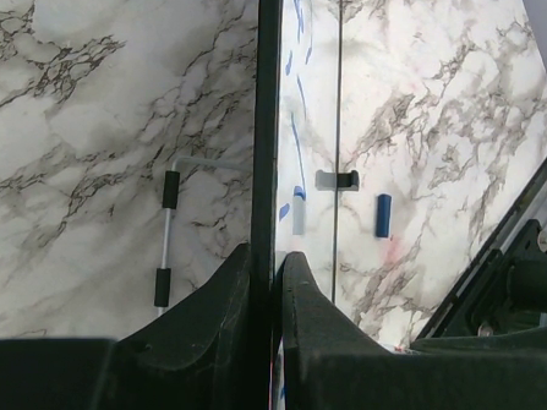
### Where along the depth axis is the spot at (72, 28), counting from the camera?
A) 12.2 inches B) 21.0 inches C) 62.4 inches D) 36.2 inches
A) 12.2 inches

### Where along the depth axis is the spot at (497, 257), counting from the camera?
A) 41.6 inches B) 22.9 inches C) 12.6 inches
B) 22.9 inches

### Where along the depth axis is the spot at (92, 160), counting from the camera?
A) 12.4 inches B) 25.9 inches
A) 12.4 inches

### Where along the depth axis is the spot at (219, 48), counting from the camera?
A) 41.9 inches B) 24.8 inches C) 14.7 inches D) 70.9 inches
C) 14.7 inches

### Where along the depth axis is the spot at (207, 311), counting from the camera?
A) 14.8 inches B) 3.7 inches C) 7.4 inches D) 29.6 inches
B) 3.7 inches

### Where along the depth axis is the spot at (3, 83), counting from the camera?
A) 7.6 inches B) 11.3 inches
B) 11.3 inches

